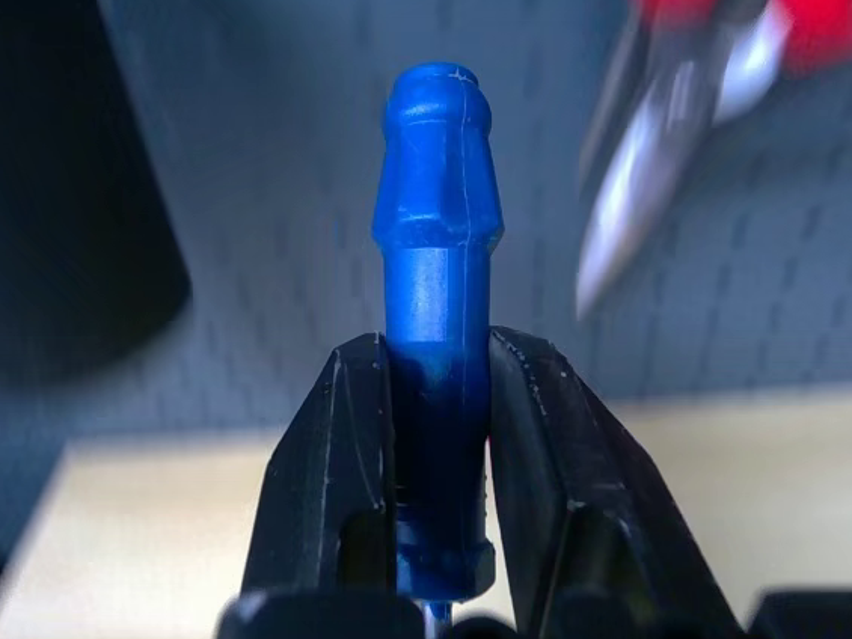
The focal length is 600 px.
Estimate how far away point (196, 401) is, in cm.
31.8
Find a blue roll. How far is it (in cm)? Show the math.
Pixel: (438, 222)
Endpoints: (438, 64), (438, 600)
Size in pixels = 600 - 64 = 536 px
Physical size ≈ 8.8 cm
Distance = focal length × physical size / size in pixels = 600 × 8.8 / 536 = 9.9 cm
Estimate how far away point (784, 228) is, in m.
0.216
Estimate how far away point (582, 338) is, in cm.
26.2
